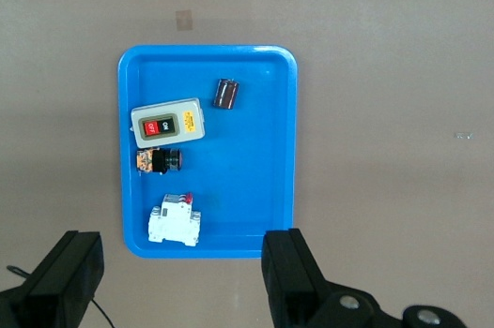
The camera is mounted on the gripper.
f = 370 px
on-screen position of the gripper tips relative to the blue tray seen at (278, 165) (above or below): below
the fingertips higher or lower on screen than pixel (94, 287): higher
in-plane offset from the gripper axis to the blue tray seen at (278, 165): 5 inches to the right, 2 inches down
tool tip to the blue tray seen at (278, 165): 17 inches
